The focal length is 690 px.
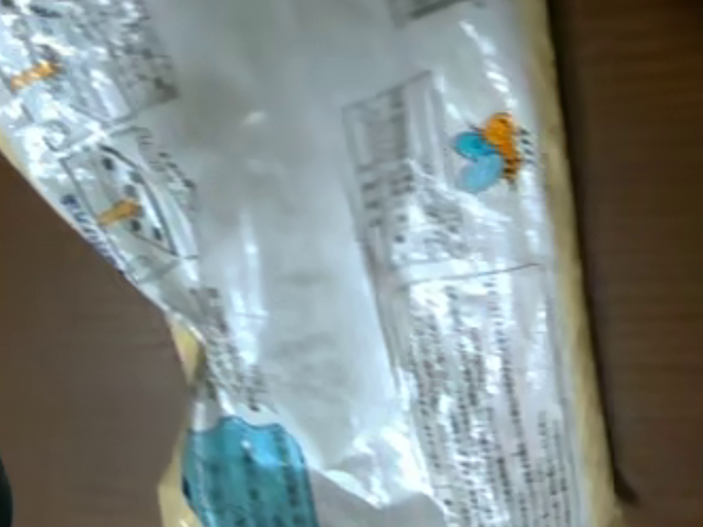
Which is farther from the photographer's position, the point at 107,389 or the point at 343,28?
the point at 107,389

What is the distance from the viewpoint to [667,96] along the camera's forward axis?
0.160 metres

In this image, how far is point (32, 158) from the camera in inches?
5.26

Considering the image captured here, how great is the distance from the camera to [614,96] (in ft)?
0.529

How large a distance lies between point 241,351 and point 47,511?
13.5 centimetres

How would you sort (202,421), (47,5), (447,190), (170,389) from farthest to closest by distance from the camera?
(170,389), (202,421), (447,190), (47,5)

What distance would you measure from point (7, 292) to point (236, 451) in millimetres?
88

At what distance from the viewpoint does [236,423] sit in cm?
15.9

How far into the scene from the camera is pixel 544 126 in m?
0.136

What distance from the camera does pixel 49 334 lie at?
0.666ft

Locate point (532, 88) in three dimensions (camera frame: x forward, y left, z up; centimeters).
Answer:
(13.3, -3.5, 3.4)

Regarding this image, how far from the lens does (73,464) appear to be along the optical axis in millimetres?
223

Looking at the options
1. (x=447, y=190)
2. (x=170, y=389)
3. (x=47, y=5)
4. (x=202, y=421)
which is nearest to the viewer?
(x=47, y=5)

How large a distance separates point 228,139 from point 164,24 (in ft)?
0.075

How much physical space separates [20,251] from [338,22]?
12.3 cm

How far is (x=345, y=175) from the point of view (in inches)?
5.18

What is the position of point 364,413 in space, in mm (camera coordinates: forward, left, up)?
(160, -3, -34)

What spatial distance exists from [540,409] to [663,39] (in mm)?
89

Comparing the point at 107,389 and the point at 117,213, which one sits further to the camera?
the point at 107,389

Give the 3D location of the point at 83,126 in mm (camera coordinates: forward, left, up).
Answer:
(130, 51, 26)

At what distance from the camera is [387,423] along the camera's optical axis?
0.162m

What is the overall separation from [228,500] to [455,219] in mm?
87

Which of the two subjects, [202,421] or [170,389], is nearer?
[202,421]
